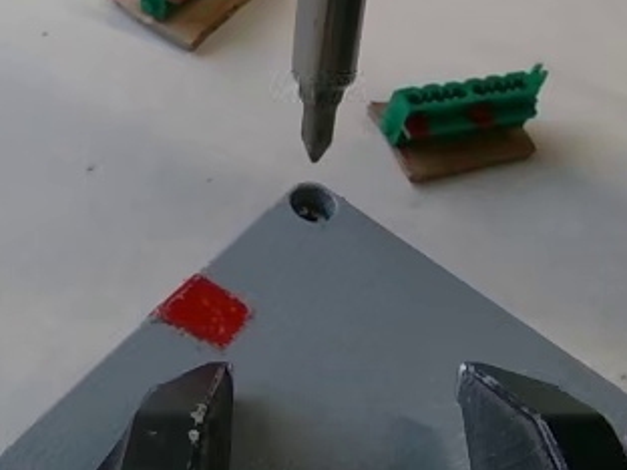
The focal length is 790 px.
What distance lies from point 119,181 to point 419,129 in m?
0.079

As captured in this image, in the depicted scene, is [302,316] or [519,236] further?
[519,236]

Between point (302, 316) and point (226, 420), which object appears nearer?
point (226, 420)

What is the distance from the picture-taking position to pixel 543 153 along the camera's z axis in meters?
0.239

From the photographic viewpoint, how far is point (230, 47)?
0.778 feet

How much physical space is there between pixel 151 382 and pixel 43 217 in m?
0.095

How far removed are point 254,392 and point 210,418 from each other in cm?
2.8

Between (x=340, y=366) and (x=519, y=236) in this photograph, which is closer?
(x=340, y=366)

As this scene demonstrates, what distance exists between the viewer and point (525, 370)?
0.373 ft

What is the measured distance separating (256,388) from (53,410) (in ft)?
0.090

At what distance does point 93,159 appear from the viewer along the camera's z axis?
0.199 meters

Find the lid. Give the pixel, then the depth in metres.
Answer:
(412, 370), 0.115 metres

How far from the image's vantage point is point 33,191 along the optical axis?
188mm

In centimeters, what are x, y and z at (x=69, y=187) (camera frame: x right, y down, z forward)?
(-5.9, -1.1, 19.1)

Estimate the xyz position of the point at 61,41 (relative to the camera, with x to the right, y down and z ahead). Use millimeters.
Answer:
(-70, -53, 222)

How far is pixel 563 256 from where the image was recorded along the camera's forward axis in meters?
0.215

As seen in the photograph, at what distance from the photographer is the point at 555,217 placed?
0.224 metres

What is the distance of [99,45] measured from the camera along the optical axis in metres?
0.225
